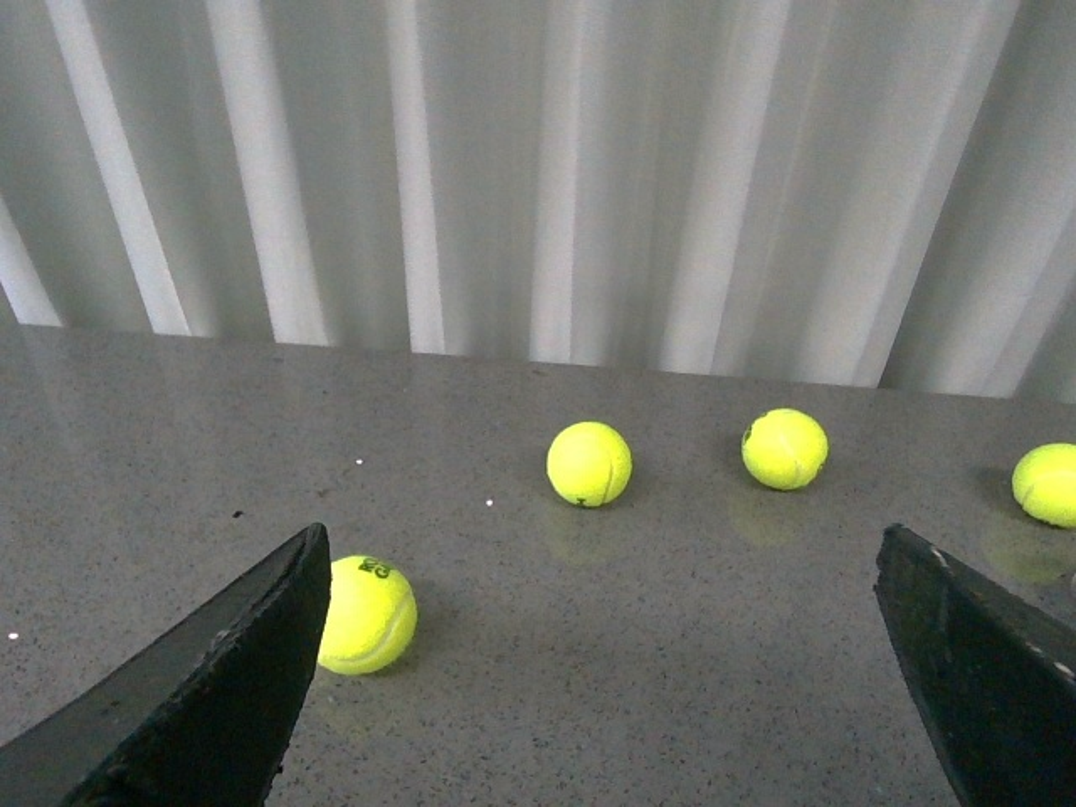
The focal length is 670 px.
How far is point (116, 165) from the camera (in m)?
0.647
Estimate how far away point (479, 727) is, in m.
0.368
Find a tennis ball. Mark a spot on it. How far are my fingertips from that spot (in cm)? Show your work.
Where the fingertips would meet: pixel (595, 554), depth ≈ 10.2 cm
Tennis ball: pixel (369, 616), depth ≈ 36.7 cm
Forward = object depth - fingertip depth = 36.7 - 10.2 = 26.5 cm
Right of the fingertips ≈ -10.1 cm
Down from the fingertips ≈ 9.0 cm
Straight-line distance = √(forward² + right² + down²) = √(26.5² + (-10.1)² + 9.0²) = 29.8 cm
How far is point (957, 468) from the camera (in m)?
0.617
